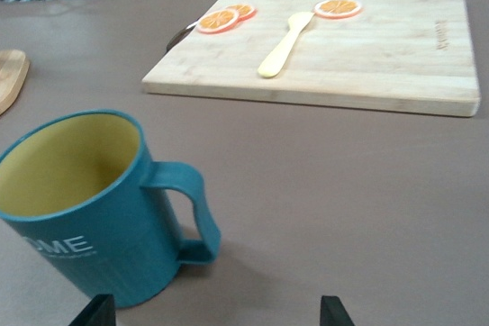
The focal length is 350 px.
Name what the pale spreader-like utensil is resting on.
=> The utensil is resting on the light wooden cutting board.
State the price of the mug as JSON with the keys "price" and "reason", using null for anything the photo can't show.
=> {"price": null, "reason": "The photo can't show what the mug cost."}
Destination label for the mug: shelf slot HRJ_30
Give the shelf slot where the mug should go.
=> Shelf slot HRJ_30
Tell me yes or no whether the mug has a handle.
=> Yes, the mug has a handle.
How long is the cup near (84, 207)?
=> Roughly 12.1 cm.
